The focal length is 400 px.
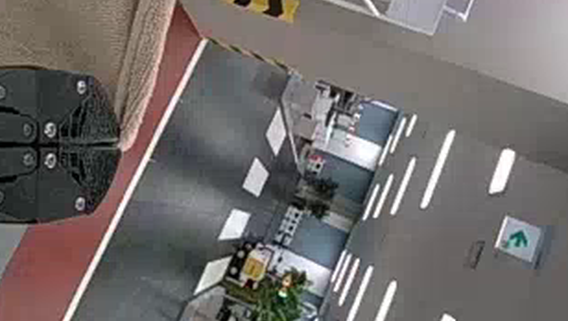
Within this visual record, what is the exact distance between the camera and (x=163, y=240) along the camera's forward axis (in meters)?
4.024

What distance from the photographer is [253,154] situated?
642.0 cm

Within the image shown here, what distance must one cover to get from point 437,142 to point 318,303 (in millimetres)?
7738

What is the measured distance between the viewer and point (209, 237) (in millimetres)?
5798

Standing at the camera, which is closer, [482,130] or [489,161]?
[482,130]

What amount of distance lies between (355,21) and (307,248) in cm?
1207.9

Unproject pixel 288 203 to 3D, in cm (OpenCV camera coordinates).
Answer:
(12.0, 147.7, 1389.3)

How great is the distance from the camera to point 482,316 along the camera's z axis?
3191 mm

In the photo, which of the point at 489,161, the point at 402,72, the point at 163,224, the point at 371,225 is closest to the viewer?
the point at 402,72

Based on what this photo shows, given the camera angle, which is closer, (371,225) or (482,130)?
(482,130)

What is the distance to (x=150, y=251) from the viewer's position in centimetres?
380.5

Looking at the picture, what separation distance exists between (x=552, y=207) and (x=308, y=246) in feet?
36.282

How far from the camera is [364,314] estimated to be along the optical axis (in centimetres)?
714.9

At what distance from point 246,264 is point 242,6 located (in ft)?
23.881

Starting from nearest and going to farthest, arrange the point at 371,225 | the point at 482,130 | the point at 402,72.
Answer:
the point at 402,72, the point at 482,130, the point at 371,225

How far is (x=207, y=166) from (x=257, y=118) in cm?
154.8

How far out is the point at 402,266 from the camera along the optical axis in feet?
19.951

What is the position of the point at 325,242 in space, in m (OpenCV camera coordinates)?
(1.338, 2.717, 13.580)

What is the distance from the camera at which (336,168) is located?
13.921m

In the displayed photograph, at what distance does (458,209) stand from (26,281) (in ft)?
14.071

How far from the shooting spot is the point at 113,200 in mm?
2707

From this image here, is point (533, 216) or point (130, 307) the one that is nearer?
point (533, 216)

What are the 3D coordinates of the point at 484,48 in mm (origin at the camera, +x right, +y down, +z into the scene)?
(957, -539, 1967)
